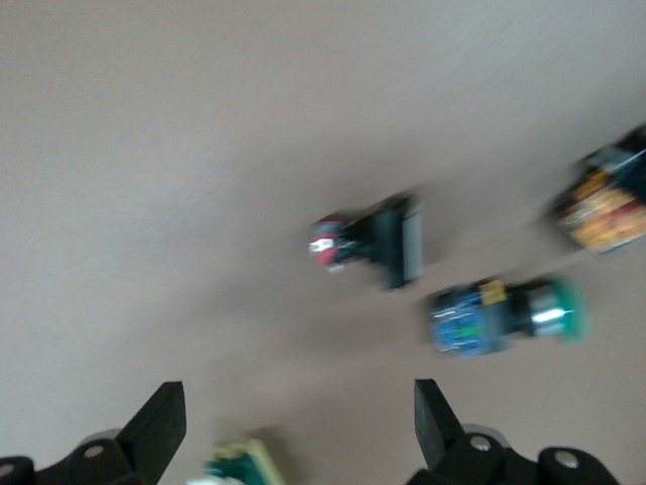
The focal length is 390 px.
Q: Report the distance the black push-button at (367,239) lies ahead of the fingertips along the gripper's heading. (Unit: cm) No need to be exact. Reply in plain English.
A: Moving straight along its axis, the tool tip reaches the level of the black push-button at (367,239) after 7 centimeters.
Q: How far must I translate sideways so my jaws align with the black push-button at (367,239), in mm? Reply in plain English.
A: The horizontal offset in the image from the tool tip to the black push-button at (367,239) is 36 millimeters right.
